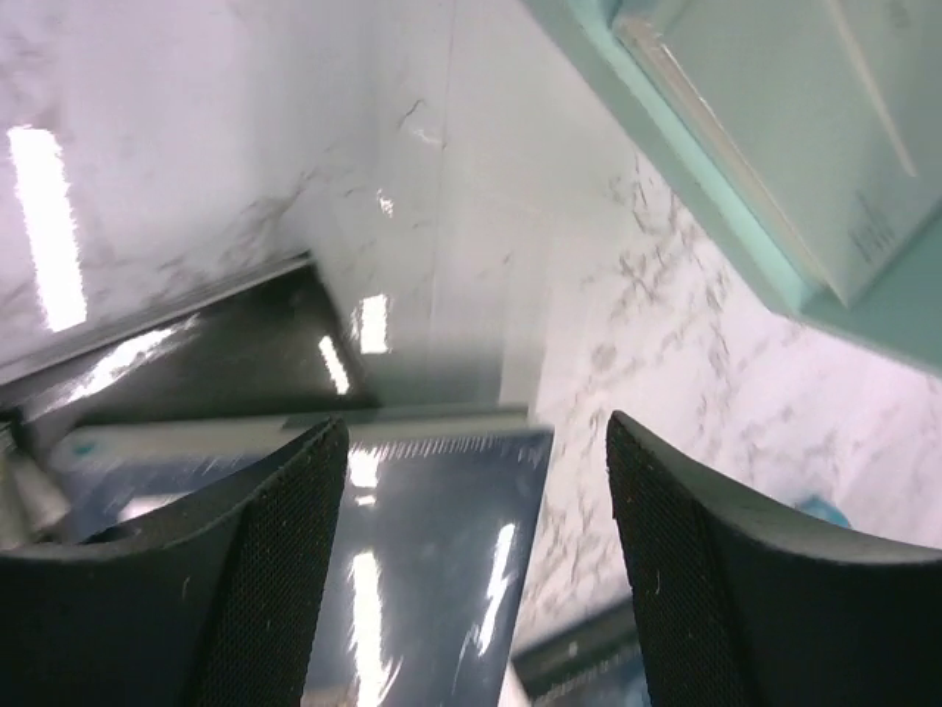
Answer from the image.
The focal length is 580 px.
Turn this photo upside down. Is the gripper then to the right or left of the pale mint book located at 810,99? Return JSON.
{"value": "right"}
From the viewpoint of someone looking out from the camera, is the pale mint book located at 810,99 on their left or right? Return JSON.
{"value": "right"}
